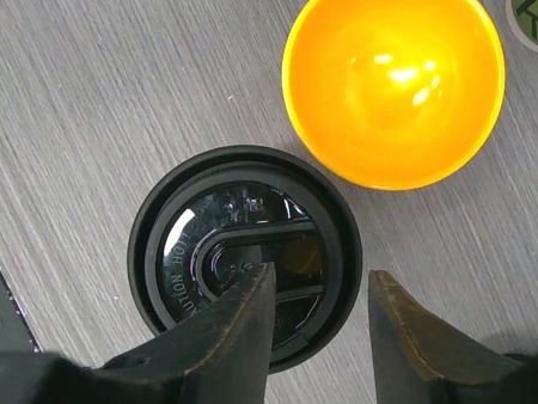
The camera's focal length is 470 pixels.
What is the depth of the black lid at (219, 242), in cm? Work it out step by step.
Actual span ≈ 8.1 cm
Opposite edges: (138, 214), (356, 289)
Span in the image = √((356 - 138)² + (289 - 214)²) = 231 px
Distance = focal length × actual span / span in the image = 470 × 8.1 / 231 = 16.5 cm
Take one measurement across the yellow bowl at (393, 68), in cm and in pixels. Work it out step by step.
Actual span ≈ 11.0 cm
Opposite edges: (282, 75), (505, 75)
Span in the image = 505 - 282 = 223 px
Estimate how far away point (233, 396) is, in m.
0.09
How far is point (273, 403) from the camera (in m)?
0.30
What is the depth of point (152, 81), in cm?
28.3
